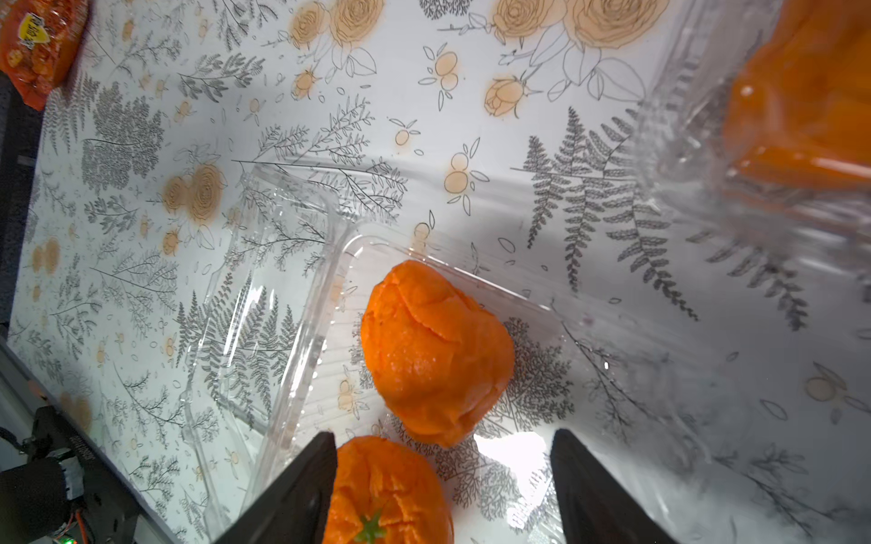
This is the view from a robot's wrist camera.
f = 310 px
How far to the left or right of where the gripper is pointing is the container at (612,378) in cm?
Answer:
7 cm to the right.
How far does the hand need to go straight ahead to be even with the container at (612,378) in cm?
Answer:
3 cm.
